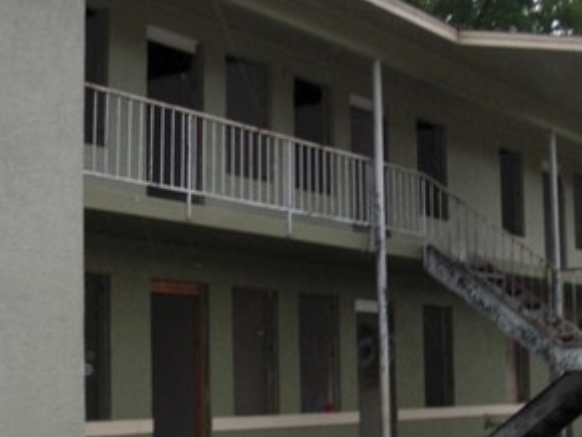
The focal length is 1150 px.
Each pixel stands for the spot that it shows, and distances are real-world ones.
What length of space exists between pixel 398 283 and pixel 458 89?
3096mm

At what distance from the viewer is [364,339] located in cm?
1703

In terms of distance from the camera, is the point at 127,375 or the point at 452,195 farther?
the point at 452,195

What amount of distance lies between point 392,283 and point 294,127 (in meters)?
3.13

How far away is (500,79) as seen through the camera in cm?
1752

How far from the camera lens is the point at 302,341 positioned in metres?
15.9

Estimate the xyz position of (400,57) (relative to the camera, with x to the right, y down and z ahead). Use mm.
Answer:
(1463, -2144, 15424)

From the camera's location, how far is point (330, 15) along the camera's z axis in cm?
1418

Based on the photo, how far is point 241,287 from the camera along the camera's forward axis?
590 inches

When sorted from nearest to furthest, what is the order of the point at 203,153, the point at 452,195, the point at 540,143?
the point at 203,153
the point at 452,195
the point at 540,143

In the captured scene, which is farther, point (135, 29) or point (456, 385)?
point (456, 385)

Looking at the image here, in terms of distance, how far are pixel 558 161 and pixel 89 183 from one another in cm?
1226

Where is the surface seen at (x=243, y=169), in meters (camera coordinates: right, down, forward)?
(-0.58, -0.60, 14.44)

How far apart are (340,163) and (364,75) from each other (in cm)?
201

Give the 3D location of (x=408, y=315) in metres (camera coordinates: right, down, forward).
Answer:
(1.84, 1.52, 17.85)

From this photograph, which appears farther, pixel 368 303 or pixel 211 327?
pixel 368 303

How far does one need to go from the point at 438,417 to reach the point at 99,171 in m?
7.98

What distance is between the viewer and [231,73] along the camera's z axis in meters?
15.1

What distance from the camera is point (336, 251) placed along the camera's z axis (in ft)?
49.9

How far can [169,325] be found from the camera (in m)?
14.6

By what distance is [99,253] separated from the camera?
43.2ft

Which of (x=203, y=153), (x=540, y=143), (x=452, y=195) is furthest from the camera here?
(x=540, y=143)

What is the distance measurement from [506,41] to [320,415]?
5.64 meters
